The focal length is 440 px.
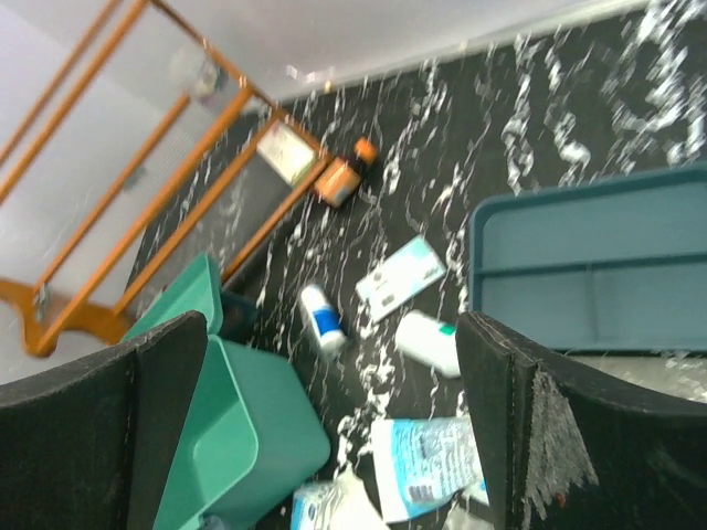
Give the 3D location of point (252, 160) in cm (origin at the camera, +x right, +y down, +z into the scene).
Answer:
(-17.3, -18.5, 73.9)

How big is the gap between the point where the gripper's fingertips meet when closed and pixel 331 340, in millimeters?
359

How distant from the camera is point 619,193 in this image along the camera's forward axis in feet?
1.334

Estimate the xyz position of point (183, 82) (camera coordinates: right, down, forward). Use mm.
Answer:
(-222, -243, 561)

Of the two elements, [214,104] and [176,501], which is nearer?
[176,501]

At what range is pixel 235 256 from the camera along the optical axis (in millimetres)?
680

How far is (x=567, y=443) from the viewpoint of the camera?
7.6cm

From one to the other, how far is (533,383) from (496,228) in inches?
15.67

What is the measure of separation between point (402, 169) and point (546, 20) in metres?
0.246

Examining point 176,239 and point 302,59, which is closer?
point 302,59

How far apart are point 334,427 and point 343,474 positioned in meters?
0.050

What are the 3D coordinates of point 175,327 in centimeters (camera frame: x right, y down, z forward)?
(-5.0, 1.6, 12.1)

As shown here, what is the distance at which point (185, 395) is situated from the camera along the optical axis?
0.413 ft

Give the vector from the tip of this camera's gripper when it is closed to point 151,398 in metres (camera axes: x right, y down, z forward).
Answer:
(-0.041, 0.014, -0.045)

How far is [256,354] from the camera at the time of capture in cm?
49.5

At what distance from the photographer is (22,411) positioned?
0.064m

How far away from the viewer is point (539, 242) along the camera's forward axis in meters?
0.435

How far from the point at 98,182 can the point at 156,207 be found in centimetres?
37.7

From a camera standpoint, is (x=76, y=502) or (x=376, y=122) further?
(x=376, y=122)

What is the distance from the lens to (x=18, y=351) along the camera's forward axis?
0.724 metres

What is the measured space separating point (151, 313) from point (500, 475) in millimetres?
602

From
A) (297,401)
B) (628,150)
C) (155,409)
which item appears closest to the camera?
(155,409)

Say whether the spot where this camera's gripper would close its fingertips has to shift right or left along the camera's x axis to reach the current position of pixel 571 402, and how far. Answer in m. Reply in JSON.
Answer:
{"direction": "right", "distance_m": 0.046}

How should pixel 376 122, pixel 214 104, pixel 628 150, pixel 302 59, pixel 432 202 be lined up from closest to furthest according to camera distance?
pixel 628 150
pixel 432 202
pixel 214 104
pixel 376 122
pixel 302 59

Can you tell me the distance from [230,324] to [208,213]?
280 millimetres

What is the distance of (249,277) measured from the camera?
659 millimetres

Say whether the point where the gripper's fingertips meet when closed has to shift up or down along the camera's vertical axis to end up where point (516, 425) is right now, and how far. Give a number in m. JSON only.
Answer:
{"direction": "down", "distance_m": 0.019}
